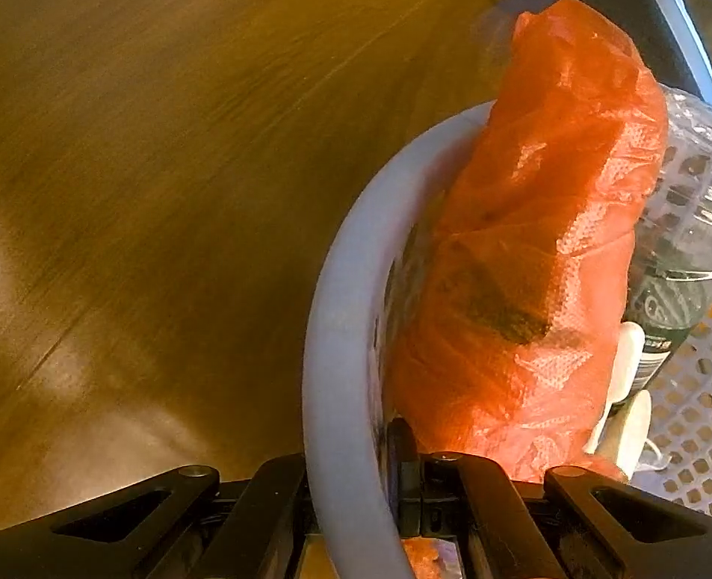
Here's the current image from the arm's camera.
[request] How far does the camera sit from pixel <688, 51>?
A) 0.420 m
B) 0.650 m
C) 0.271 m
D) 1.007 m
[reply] B)
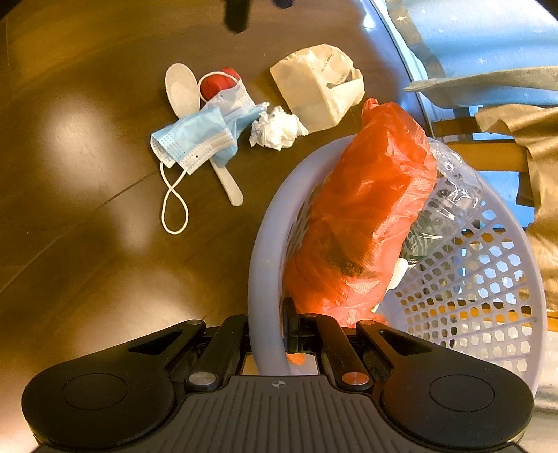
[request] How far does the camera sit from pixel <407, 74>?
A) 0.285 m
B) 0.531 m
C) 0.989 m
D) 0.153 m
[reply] B)
